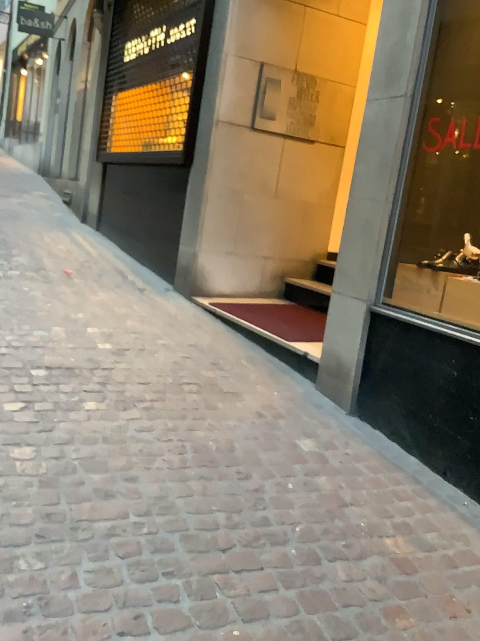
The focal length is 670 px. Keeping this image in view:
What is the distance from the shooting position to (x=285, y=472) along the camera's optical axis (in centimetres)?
273

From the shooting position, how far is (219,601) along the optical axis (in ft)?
6.27

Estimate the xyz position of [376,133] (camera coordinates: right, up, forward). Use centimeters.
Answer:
(69, 94, 337)

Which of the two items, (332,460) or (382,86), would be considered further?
(382,86)

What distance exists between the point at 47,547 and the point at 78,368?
1523 mm

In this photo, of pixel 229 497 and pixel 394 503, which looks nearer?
pixel 229 497

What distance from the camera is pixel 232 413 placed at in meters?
3.24

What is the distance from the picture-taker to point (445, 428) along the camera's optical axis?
2923 millimetres

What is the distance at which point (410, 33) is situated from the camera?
128 inches

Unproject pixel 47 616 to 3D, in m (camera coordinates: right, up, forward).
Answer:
(-0.49, -0.75, 1.74)

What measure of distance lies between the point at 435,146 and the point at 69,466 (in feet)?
7.28

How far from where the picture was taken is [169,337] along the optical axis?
4234 mm

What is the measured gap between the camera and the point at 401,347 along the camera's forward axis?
3.21 metres

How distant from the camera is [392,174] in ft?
10.9

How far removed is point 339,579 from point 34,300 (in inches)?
120

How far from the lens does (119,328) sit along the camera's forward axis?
423 centimetres

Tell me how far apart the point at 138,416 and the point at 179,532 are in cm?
90

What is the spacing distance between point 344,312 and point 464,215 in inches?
31.6

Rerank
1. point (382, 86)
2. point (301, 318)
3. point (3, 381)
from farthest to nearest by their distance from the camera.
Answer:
1. point (301, 318)
2. point (382, 86)
3. point (3, 381)

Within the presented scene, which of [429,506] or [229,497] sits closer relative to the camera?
[229,497]

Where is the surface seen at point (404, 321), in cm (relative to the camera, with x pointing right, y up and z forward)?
(77, -1, 316)

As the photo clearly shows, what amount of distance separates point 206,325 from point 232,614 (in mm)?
2914

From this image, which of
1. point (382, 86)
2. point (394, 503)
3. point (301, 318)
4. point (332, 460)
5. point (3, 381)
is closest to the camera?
point (394, 503)
